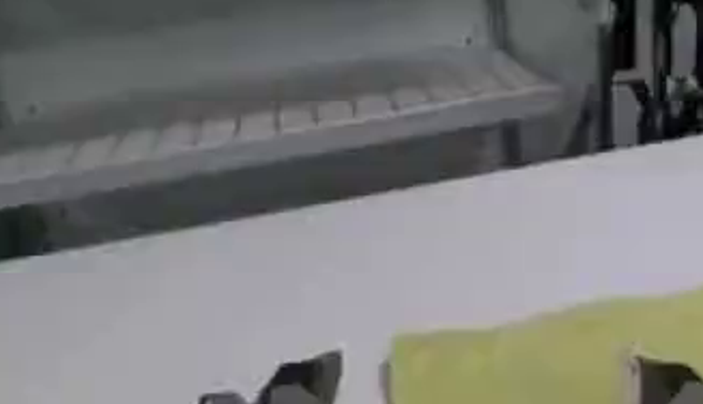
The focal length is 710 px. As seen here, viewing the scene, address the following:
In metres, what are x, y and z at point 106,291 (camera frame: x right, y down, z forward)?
(-0.158, 0.058, 0.486)

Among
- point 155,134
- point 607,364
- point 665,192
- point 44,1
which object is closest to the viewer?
point 607,364

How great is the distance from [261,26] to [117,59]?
0.850 ft

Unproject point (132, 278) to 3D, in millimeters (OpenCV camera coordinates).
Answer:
(-145, 51, 497)

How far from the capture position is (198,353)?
0.397 meters

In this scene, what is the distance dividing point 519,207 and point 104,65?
1.019m

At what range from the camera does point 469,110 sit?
102.1 centimetres

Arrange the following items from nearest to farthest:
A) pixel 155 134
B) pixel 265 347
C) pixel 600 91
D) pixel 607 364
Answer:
pixel 607 364 → pixel 265 347 → pixel 600 91 → pixel 155 134

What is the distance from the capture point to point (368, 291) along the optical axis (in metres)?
0.428

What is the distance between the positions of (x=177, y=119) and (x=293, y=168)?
11.03 inches

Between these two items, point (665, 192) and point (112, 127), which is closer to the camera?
point (665, 192)

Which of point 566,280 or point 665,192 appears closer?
point 566,280

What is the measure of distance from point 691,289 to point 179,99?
1044 mm

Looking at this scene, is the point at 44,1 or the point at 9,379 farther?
the point at 44,1

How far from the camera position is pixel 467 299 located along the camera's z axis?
1.306ft

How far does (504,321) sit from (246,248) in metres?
0.208

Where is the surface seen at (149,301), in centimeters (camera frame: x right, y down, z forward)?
(-12.4, 6.2, 46.0)

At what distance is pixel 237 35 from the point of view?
1329 millimetres

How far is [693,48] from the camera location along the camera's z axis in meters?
1.094

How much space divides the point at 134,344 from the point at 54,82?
1030mm

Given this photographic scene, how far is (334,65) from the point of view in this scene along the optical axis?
136.1 cm

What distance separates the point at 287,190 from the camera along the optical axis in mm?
1391

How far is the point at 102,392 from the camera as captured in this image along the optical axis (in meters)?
0.379
